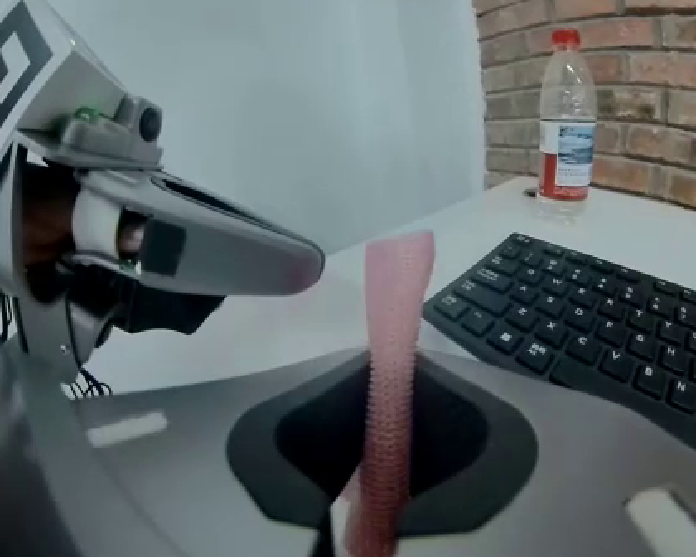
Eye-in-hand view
**Which is closer to the camera if you compare the surface at <363, 148> and the surface at <542, 254>?**
the surface at <542, 254>

**whats closer to the camera the surface at <517, 173> or the surface at <186, 75>**
the surface at <186, 75>

**Give an estimate of the distance between the surface at <517, 173> and the surface at <335, 5>.**
50.2 centimetres

**Work out whether the surface at <511, 140> or the surface at <605, 280> is the more distant one.**
the surface at <511, 140>

**What's the z-distance of the surface at <335, 5> from the camera?**
28.9 centimetres

